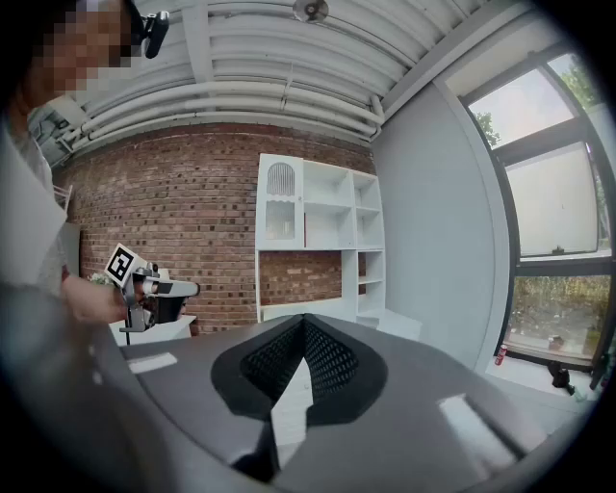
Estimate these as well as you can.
The real-world distance between point (414, 174) and point (235, 208) is approximately 1.61 meters.
Measured from the camera, point (269, 156) is 0.89 meters away.
In terms of distance to the camera, between point (412, 136) and point (218, 340) the larger belongs to point (412, 136).
Point (414, 174) appears at a camera distance of 1.08 meters.
Between point (269, 156) and point (412, 136), the distance is 1.34 meters.
The direct distance between point (218, 340) and point (314, 243) works out to 1.16 meters.
In this image, the depth of point (235, 208) is roughly 1.10 meters.
The z-distance from the camera to point (314, 243) is 1.21 meters.
